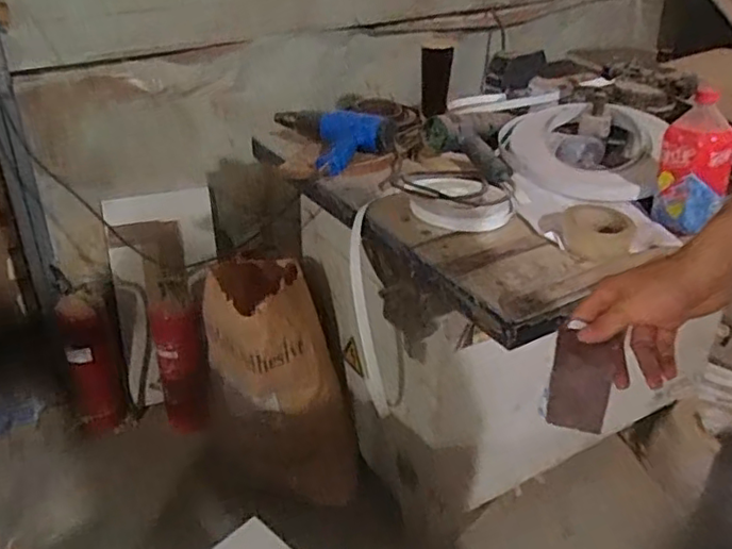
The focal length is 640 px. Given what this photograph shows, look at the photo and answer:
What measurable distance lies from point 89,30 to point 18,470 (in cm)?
108.9

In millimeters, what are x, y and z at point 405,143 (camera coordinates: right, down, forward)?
(80, -270, 1310)

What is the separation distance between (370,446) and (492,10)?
1573 mm

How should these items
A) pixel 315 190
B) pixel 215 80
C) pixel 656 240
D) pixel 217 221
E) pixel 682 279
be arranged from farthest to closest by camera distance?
pixel 217 221 > pixel 215 80 > pixel 315 190 > pixel 656 240 > pixel 682 279

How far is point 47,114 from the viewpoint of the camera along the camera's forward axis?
1.41 metres

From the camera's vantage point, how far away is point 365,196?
3.751 ft

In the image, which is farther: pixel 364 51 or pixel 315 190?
pixel 364 51

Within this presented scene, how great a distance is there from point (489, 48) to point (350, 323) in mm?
1329

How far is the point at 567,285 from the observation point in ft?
3.02

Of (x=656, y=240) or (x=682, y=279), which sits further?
(x=656, y=240)

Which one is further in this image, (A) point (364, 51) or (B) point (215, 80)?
(A) point (364, 51)

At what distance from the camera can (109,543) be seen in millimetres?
1379

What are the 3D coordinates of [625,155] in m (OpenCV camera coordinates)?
(0.529, -0.246, 1.355)

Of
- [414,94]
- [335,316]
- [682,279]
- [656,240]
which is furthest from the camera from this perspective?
[414,94]

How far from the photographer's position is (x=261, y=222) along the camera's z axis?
195.4 centimetres

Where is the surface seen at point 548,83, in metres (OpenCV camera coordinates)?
(0.432, -0.457, 1.547)

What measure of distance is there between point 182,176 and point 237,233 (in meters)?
0.28

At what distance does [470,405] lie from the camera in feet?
4.13

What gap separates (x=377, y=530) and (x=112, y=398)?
0.79m

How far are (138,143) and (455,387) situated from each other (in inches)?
39.14

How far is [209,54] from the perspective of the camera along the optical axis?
5.316ft

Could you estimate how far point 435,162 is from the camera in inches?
48.84

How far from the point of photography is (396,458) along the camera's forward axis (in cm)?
153.5
